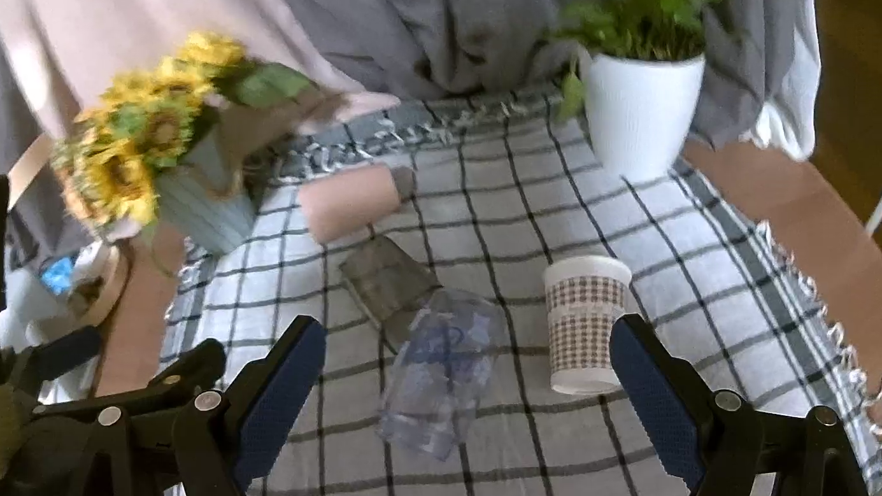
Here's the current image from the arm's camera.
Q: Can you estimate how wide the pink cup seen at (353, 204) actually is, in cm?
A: 7.4cm.
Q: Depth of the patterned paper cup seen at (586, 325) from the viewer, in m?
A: 0.257m.
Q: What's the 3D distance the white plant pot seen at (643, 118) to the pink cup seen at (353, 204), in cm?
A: 32.4cm.
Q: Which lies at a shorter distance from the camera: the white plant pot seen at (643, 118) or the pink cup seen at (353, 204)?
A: The white plant pot.
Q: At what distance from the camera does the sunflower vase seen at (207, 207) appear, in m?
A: 0.409m.
